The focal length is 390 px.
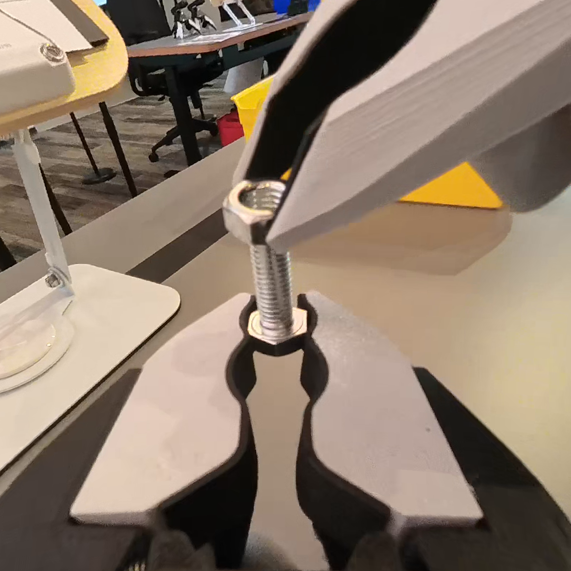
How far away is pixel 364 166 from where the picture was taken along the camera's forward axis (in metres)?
0.072

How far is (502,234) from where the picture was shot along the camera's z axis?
1.187 feet

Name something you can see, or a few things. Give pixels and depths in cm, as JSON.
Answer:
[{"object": "bolt", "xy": [269, 286], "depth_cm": 10.0}, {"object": "grey table", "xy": [519, 369], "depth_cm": 23.7}, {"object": "nut", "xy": [251, 212], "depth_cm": 8.7}]

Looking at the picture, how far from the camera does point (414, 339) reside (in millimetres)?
268

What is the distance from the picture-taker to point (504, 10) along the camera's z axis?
0.201 ft

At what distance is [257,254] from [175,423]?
4.4 cm

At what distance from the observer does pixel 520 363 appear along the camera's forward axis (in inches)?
9.47

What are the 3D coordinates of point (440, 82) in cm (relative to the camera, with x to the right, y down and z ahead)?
(2.3, -3.0, 6.5)

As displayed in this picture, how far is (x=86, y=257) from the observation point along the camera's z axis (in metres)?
0.415

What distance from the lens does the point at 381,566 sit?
5.2 cm

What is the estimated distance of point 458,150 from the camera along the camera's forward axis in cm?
6.9

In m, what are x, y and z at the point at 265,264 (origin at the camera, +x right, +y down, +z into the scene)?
(-0.005, -0.004, 0.098)
